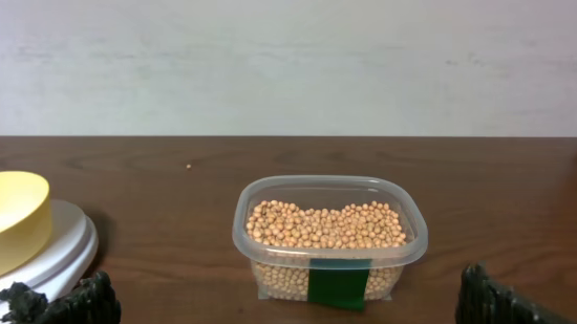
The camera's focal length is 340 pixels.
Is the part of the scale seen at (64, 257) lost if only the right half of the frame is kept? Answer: yes
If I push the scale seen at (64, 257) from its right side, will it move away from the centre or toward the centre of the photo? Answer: away from the centre
